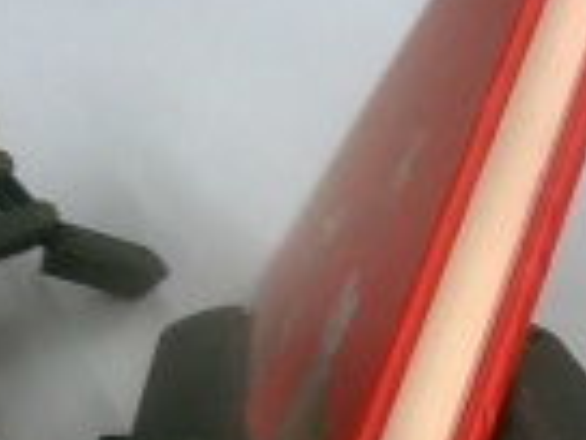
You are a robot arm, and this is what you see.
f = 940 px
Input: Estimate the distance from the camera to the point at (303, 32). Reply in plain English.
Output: Approximately 39.4 cm.
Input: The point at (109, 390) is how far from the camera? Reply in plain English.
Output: That's 33.0 cm.
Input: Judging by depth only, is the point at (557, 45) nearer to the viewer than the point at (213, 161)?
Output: Yes
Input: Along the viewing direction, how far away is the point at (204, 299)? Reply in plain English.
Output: Around 34.2 cm.
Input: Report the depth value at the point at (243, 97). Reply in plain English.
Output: Approximately 38.2 cm.
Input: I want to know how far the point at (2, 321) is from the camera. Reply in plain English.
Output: 34.7 cm or so.
